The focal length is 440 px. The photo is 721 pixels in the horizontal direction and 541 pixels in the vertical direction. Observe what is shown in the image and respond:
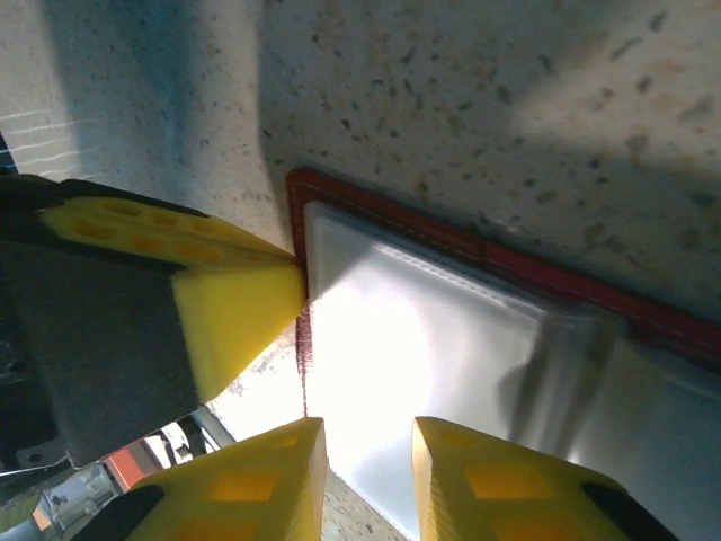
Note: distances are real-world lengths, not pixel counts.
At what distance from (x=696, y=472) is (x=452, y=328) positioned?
0.044 meters

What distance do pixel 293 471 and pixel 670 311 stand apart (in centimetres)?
6.1

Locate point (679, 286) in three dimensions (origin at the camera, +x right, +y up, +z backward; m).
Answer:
(0.045, -0.002, -0.062)

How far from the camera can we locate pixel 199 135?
14.4cm

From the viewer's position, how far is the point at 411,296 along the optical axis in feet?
0.306

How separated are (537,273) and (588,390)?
21 millimetres

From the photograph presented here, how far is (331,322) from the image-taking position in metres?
0.120

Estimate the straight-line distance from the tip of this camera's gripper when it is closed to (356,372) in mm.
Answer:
29

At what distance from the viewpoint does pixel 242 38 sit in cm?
10.8

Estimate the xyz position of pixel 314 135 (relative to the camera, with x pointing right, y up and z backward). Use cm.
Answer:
(-1.1, 3.3, -10.4)

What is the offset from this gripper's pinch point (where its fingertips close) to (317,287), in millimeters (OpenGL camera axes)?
(-13, 31, -25)

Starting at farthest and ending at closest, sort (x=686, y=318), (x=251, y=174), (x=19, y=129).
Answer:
(x=19, y=129), (x=251, y=174), (x=686, y=318)

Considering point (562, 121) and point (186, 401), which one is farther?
point (186, 401)

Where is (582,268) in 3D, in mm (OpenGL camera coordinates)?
(36, 1, -71)

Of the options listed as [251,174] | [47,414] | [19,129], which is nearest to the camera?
[47,414]

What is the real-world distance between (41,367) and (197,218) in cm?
5.5

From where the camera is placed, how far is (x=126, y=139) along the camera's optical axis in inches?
7.61

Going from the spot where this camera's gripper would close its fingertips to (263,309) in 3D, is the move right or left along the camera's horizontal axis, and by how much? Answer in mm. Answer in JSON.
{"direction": "left", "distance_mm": 27}

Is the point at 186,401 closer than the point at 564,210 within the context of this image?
No

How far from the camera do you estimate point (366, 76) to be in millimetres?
86

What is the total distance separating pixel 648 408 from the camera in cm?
6.7

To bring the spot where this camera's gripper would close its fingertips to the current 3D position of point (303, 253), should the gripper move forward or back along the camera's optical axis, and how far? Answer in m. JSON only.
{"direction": "forward", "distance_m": 0.031}

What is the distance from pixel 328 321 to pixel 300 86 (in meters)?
0.059

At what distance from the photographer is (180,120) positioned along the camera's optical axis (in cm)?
14.9

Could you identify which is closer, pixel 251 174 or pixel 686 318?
pixel 686 318

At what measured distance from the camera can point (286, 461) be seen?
70mm
